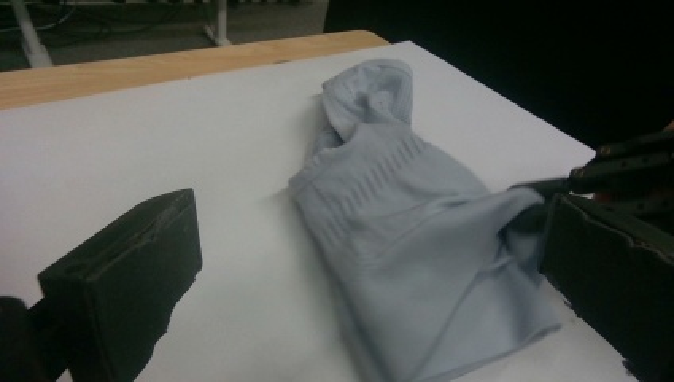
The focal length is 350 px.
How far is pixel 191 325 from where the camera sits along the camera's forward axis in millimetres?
196

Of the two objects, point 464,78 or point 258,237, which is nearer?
point 258,237

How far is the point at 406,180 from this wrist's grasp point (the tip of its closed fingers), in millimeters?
152

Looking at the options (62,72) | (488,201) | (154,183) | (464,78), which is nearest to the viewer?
(488,201)

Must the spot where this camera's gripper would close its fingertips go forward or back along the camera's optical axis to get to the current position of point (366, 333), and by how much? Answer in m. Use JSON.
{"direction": "forward", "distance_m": 0.092}

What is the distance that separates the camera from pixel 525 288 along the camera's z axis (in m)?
0.227

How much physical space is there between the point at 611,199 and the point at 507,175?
0.560ft

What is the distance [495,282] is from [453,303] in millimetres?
40

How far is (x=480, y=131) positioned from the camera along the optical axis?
433 millimetres

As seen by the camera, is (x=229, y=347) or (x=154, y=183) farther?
(x=154, y=183)

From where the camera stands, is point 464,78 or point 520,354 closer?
point 520,354

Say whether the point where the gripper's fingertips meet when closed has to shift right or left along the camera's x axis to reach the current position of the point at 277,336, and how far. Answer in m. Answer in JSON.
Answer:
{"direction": "left", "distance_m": 0.045}

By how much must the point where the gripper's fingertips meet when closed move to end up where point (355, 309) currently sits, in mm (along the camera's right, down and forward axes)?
(2, 65, 97)

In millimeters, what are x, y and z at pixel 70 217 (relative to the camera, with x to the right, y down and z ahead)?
(-175, 17, 225)

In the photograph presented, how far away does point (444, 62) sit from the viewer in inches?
22.29

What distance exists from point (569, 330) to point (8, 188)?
0.407 m

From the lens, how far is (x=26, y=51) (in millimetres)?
1286

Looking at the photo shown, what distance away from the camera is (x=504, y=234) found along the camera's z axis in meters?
0.239

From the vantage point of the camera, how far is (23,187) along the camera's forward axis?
9.17 inches

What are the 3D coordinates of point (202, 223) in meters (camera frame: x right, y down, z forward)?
(-0.096, 0.023, 0.245)

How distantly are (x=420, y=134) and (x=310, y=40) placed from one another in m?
0.285

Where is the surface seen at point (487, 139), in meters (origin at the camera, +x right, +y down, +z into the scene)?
(0.185, -0.064, 0.424)

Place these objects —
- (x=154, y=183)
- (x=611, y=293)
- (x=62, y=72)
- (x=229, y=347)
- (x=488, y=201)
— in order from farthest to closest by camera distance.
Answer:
(x=62, y=72) > (x=154, y=183) > (x=488, y=201) > (x=229, y=347) > (x=611, y=293)

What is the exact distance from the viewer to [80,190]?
242mm

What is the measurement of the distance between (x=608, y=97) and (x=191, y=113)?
752 mm

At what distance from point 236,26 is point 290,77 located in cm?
172.8

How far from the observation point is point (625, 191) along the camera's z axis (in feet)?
0.679
